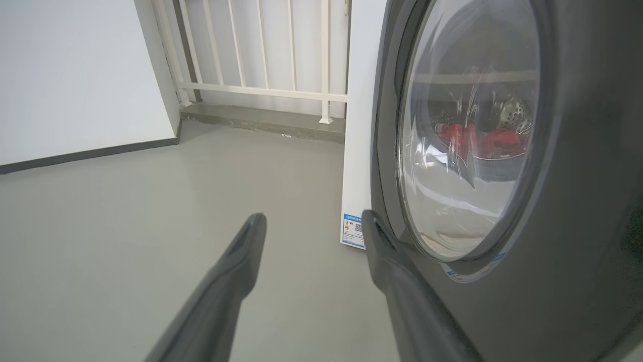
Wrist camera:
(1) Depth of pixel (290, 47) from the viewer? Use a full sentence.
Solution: The camera sees pixel (290, 47) at a depth of 128.6 centimeters.
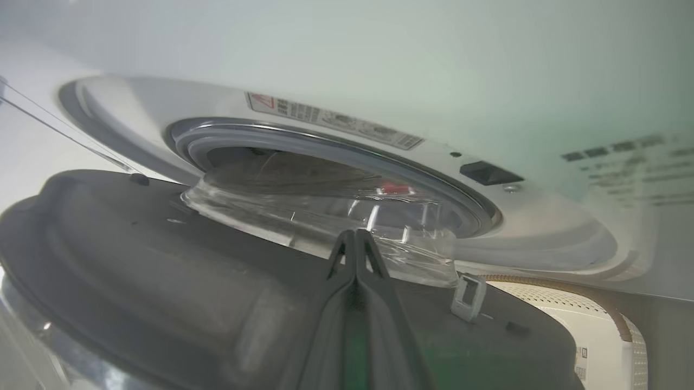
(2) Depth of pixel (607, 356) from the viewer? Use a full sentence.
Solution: The camera sees pixel (607, 356) at a depth of 36.2 centimeters.
